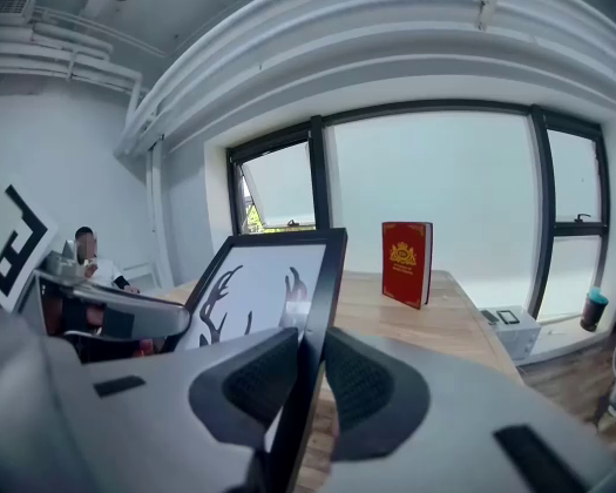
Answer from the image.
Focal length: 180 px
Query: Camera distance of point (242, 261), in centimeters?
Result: 16.6 cm
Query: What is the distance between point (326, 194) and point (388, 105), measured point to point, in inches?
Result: 30.0 in
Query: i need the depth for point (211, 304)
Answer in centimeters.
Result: 14.8 cm
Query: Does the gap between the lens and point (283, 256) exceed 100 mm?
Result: yep
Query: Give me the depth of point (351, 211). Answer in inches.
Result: 48.7 in
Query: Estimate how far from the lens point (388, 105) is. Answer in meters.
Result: 0.918 m
